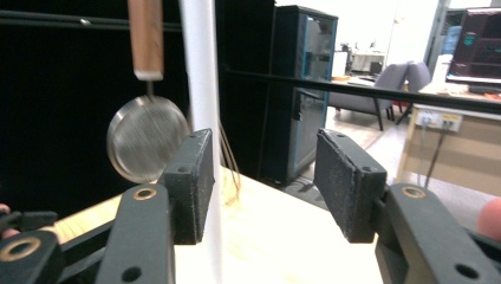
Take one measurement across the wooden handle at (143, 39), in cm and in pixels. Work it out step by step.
Physical size ≈ 2.0 cm
Opposite edges: (131, 40), (162, 39)
Size in pixels = √((162 − 131)² + (40 − 39)²) = 31 px
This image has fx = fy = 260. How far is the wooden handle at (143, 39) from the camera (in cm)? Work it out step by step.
Depth = focal length × physical size ÷ size in pixels = 260 × 2.0 ÷ 31 = 16.8 cm
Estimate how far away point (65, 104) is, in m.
1.015
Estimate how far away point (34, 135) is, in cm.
96.9
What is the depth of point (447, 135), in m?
1.224
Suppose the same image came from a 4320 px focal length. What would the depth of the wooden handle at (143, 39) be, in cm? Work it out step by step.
Depth = focal length × physical size ÷ size in pixels = 4320 × 2.0 ÷ 31 = 278.7 cm
